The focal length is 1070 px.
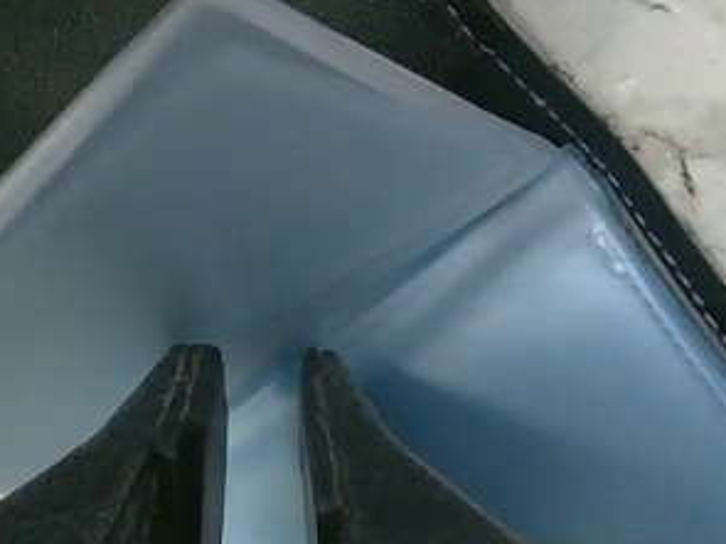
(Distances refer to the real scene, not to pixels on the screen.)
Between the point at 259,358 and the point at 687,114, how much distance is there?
6.5cm

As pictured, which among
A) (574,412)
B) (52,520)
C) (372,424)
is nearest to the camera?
(52,520)

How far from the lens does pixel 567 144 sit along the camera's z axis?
0.14m

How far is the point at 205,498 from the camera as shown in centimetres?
13.2

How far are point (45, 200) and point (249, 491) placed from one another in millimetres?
64

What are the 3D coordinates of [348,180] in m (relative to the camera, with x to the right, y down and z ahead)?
(-0.002, -0.011, 0.127)

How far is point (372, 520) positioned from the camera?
0.281ft

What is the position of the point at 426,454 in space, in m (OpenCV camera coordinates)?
(0.008, 0.024, 0.142)

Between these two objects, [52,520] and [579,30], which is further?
[579,30]

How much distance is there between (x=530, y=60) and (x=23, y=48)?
76 millimetres

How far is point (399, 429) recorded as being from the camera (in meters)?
0.14

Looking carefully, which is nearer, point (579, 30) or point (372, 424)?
point (372, 424)

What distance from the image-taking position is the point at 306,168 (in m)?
0.12

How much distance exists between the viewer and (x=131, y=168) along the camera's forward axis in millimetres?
114

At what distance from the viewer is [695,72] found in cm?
13.3

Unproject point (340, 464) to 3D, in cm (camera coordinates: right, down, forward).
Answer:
(-0.2, 1.8, 9.9)

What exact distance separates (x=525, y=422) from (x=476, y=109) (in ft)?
0.13

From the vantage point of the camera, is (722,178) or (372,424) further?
(722,178)

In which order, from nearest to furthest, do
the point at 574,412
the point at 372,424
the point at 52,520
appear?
the point at 52,520, the point at 372,424, the point at 574,412

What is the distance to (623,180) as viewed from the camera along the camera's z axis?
13.7 centimetres

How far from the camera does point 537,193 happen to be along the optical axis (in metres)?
0.13

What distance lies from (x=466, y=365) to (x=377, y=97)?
3.8 cm

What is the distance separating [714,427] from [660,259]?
0.070 feet
